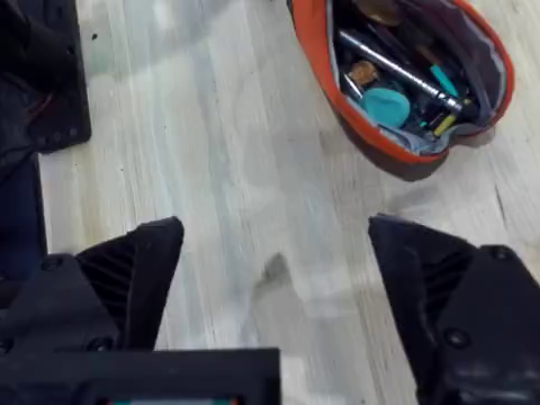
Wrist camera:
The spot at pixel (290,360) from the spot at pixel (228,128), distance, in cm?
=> About 22.8 cm.
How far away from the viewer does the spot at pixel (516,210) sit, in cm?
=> About 34.0 cm.
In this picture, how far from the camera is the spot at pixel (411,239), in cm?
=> About 15.1 cm.
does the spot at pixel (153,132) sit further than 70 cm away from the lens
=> No.
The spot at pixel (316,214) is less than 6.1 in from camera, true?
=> No.
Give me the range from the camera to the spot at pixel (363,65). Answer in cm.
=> About 34.5 cm.
